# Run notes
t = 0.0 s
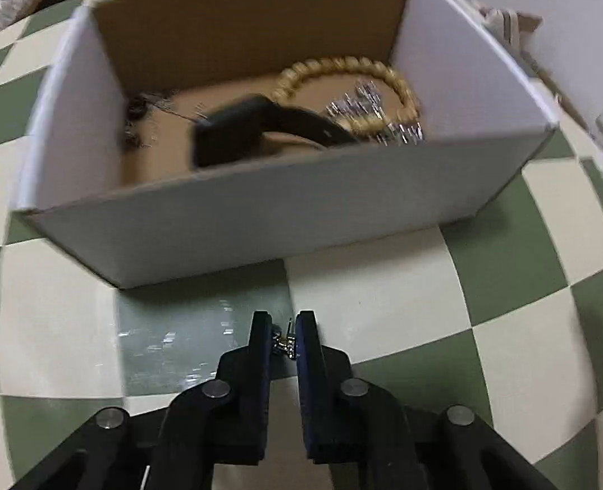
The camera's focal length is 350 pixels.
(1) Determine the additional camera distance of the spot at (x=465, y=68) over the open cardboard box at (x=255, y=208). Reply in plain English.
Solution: With the open cardboard box at (x=255, y=208) set to zero depth, the spot at (x=465, y=68) sits at 3.4 centimetres.
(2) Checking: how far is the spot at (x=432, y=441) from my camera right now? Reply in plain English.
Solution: The distance between the lens and the spot at (x=432, y=441) is 6.2 centimetres.
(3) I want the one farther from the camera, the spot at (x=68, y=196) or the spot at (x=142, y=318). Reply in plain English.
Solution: Between the spot at (x=142, y=318) and the spot at (x=68, y=196), the one that lies farther from the camera is the spot at (x=142, y=318).
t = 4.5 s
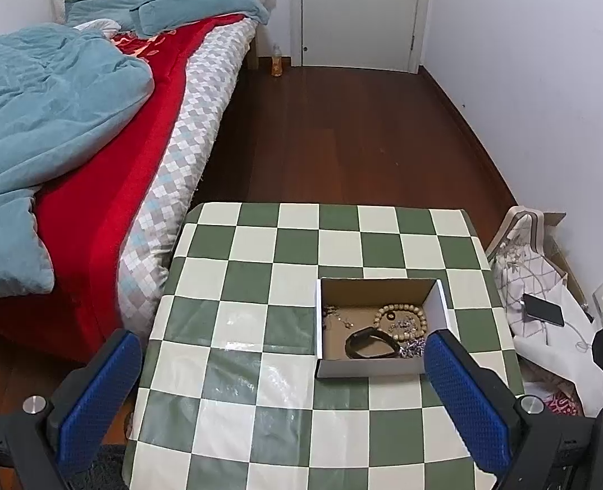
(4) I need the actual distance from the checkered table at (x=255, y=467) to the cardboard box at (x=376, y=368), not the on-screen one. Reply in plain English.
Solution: The cardboard box at (x=376, y=368) lies at a distance from the checkered table at (x=255, y=467) of about 20.1 centimetres.
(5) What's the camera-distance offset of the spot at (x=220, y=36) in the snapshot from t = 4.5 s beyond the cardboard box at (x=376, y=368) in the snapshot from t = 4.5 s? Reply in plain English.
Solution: The depth of the spot at (x=220, y=36) in the snapshot from t = 4.5 s exceeds that of the cardboard box at (x=376, y=368) in the snapshot from t = 4.5 s by 89.7 centimetres.
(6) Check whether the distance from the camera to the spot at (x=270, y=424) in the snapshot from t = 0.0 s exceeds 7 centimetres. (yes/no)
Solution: yes
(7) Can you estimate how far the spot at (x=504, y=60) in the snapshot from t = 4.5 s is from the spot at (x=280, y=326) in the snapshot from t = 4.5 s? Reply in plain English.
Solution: The distance separating the spot at (x=280, y=326) in the snapshot from t = 4.5 s and the spot at (x=504, y=60) in the snapshot from t = 4.5 s is roughly 148.2 centimetres.
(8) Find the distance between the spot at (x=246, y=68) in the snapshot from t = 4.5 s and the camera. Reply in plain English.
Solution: The estimated depth of the spot at (x=246, y=68) in the snapshot from t = 4.5 s from the camera is 218.8 centimetres.
